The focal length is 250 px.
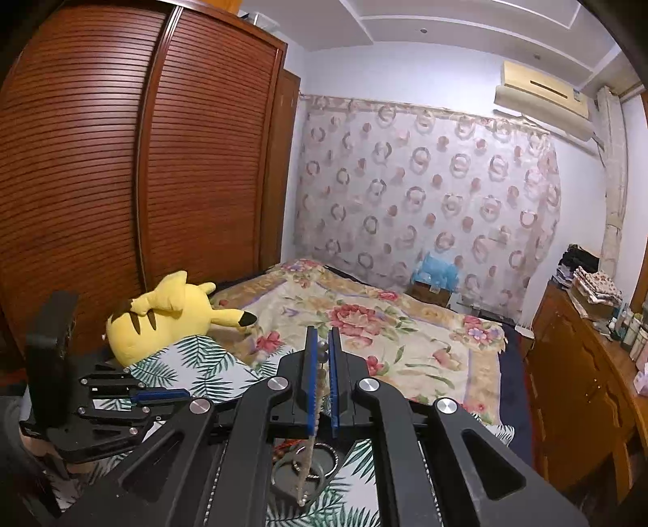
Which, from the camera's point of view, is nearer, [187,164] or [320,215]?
[187,164]

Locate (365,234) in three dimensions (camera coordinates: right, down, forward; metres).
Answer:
(0.364, -0.333, 2.118)

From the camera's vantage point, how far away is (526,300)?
5.041 feet

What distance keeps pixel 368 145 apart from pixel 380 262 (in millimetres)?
1015

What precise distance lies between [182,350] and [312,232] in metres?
2.00

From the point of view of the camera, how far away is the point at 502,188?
1449 millimetres

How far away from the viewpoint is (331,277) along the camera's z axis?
151.1 cm

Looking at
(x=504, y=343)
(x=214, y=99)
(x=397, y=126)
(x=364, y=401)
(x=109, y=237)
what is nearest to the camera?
(x=364, y=401)

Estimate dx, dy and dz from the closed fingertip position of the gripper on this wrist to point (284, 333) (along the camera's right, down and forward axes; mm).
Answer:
(-159, 205, 860)

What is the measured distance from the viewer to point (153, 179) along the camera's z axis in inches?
29.56

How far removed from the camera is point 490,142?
138.7 cm

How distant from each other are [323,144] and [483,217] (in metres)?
1.50

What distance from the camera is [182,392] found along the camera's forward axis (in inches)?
7.52

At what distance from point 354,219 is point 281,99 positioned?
4.224 feet

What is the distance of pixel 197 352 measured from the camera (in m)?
0.45

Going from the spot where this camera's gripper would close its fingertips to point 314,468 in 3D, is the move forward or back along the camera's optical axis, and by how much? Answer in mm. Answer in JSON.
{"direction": "forward", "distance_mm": 124}

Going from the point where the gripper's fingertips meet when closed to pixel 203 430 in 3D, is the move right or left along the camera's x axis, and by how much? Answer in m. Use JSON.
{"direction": "left", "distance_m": 0.035}

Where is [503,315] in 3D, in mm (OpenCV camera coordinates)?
(1484, 341, 1638)

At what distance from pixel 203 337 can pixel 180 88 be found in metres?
0.95

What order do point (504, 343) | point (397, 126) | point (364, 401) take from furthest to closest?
point (397, 126) > point (504, 343) > point (364, 401)

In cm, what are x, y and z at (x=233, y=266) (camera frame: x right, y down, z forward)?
(-49.4, -3.9, 131.7)

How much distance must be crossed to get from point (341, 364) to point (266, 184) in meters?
1.40

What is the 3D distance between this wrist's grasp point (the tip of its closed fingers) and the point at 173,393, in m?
0.17

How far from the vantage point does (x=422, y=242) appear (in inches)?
75.28

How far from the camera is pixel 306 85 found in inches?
76.34

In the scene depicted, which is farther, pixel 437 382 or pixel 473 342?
pixel 473 342

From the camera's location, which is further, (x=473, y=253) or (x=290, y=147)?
(x=290, y=147)
